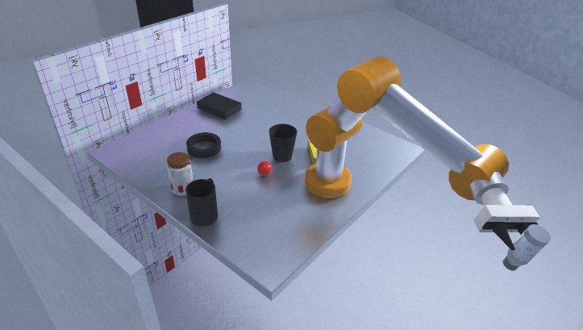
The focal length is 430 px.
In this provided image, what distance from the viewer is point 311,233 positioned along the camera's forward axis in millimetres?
1061

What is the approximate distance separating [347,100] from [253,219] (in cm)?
38.4

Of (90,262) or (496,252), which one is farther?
(496,252)

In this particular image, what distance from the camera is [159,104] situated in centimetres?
161.6

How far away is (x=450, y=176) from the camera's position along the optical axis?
1.021 metres

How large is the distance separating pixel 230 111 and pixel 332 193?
1.718ft

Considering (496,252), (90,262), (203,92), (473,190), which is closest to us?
(90,262)

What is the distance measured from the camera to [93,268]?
659mm

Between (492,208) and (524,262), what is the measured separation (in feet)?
0.396

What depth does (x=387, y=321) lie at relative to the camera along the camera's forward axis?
6.289 ft

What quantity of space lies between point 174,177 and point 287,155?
0.340 metres

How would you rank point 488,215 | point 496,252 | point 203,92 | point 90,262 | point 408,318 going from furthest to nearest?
point 496,252 > point 408,318 > point 203,92 > point 488,215 > point 90,262

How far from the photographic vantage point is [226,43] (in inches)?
69.04

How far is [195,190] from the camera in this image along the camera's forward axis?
1.076m

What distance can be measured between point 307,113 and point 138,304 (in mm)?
1048

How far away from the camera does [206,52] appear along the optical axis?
1.693 meters

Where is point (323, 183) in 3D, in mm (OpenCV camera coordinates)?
(87, 50, 1161)

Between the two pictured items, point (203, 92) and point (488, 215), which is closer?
point (488, 215)

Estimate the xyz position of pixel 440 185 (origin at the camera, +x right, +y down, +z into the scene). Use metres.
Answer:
(0.931, 0.125, 2.690)

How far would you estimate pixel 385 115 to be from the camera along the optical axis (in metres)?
0.965

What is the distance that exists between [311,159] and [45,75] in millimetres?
819

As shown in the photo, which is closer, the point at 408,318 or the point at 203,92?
the point at 203,92

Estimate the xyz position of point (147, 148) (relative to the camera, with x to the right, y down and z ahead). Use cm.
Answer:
(-44.7, -5.3, 132.2)
